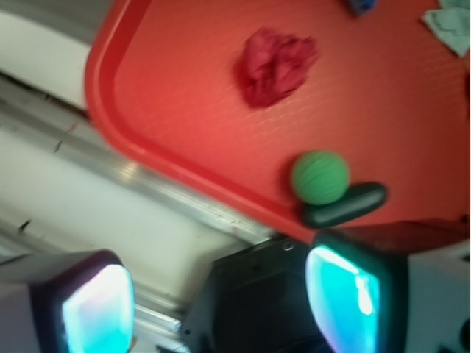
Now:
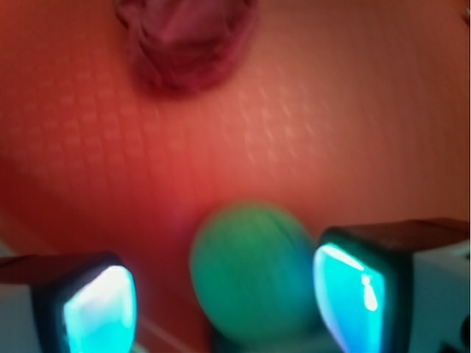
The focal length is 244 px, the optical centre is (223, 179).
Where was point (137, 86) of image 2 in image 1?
[244, 103]
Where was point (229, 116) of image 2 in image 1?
[291, 110]
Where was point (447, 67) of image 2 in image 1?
[400, 59]
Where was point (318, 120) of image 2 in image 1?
[335, 104]
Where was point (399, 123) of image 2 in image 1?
[375, 97]
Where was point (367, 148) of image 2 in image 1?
[360, 114]
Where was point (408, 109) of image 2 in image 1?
[380, 89]
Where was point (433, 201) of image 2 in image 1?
[398, 134]
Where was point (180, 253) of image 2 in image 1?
[278, 182]
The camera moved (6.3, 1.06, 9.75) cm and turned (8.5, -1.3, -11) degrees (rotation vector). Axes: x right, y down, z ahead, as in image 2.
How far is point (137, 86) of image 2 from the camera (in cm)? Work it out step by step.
In image 1: (244, 103)
Lens distortion: small
Without the rotation = (244, 103) rotated by (-8.5, 1.3, 11) degrees = (259, 147)
Parallax in x = 259 − 137 = 122 px
Pixels from centre = 259 − 223 = 36 px
Depth = (focal length × move right − pixels from centre × move ahead) ÷ parallax = (244 × 6.3 − 36 × 9.75) ÷ 122 = (1537.2 − 351) ÷ 122 = 1186.2 ÷ 122 = 9.7 cm
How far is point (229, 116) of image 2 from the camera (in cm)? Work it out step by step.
In image 1: (291, 110)
Lens distortion: small
Without the rotation = (291, 110) rotated by (-8.5, 1.3, 11) degrees = (303, 162)
Parallax in x = 303 − 229 = 74 px
Pixels from centre = 303 − 223 = 80 px
Depth = (focal length × move right − pixels from centre × move ahead) ÷ parallax = (244 × 6.3 − 80 × 9.75) ÷ 74 = (1537.2 − 780) ÷ 74 = 757.2 ÷ 74 = 10.2 cm
